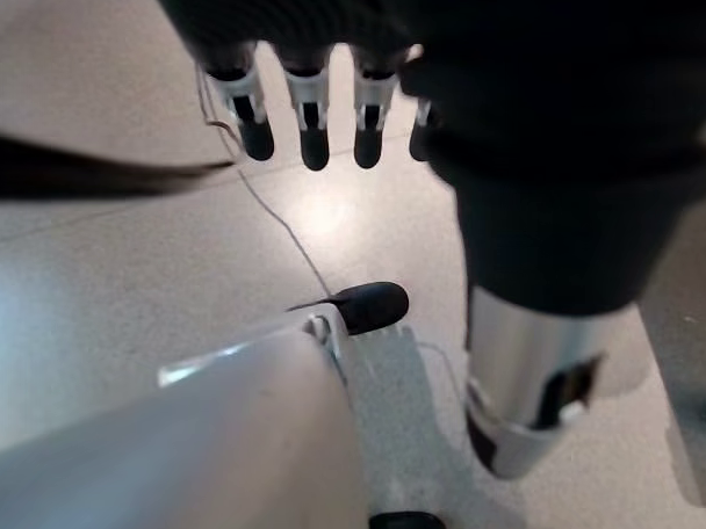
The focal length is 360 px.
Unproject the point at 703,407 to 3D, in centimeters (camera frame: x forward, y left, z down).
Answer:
(51.1, -51.3, 21.0)

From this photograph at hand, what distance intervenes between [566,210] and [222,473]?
13.2 centimetres

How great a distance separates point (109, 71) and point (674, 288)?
0.97 m

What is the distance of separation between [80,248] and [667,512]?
965 mm

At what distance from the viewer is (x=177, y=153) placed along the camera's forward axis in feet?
1.99

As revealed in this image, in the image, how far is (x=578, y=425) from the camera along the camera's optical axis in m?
0.51

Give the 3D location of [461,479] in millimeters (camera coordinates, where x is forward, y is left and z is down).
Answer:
(499, -154, 307)

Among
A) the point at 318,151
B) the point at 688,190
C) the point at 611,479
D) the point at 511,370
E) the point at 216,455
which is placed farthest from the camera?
the point at 611,479

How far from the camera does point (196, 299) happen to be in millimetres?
562

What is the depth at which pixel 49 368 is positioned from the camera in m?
0.56

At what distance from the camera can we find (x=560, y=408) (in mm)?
89

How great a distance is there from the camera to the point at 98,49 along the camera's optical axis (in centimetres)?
64.8

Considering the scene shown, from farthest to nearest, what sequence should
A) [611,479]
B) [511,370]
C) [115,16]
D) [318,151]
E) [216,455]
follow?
[115,16]
[611,479]
[318,151]
[216,455]
[511,370]

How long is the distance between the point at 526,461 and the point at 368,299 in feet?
1.36

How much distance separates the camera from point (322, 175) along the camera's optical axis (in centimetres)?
59.0

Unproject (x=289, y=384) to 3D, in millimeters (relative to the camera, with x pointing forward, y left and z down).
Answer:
(183, 32, 62)

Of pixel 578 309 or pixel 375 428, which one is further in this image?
pixel 375 428

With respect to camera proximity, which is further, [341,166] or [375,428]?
[341,166]

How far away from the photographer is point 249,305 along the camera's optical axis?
1.823 ft

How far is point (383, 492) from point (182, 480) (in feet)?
1.53

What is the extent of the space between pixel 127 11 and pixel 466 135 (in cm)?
83.8

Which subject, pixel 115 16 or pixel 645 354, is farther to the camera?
pixel 115 16

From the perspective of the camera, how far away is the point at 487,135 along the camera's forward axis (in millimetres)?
63
